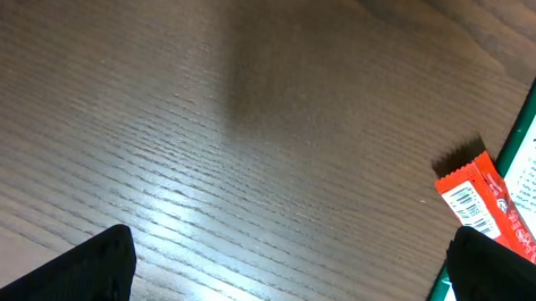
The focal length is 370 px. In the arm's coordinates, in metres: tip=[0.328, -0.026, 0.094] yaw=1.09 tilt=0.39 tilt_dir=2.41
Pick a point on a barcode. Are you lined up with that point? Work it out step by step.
Barcode: at (463, 200)
Going straight down, the gripper lands at: (267, 163)
Error right in the picture ≈ 0.103 m
Error up in the picture ≈ -0.017 m
Picture right, in the arm's axes = (cos(yaw), sin(yaw)) = (cos(1.09), sin(1.09)) = (0.462, 0.887)
Picture up, in the arm's axes = (-sin(yaw), cos(yaw)) = (-0.887, 0.462)
Move = error right × picture right + error up × picture up = 0.103 × (0.462, 0.887) + (-0.017) × (-0.887, 0.462) = (0.063, 0.084) m
New position = tip + move = (0.328, -0.026) + (0.063, 0.084) = (0.391, 0.058) m
Distance to move = √(0.063² + 0.084²) = 0.105 m
Lined up (within 0.02 m)? 0.105 ≥ 0.02, so no
